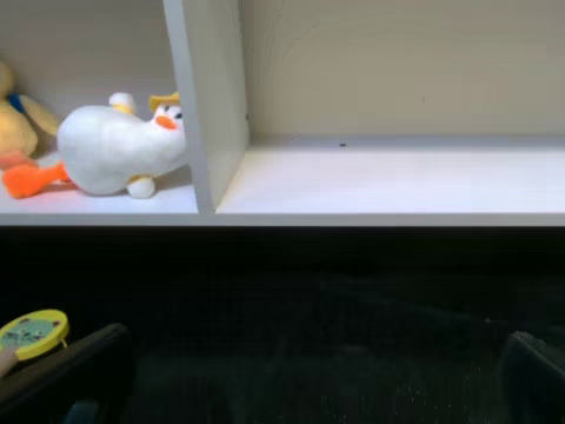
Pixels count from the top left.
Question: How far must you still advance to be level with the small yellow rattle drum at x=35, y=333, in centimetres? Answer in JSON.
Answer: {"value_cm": 13.7}

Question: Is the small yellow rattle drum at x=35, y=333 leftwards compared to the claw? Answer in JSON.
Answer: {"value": true}

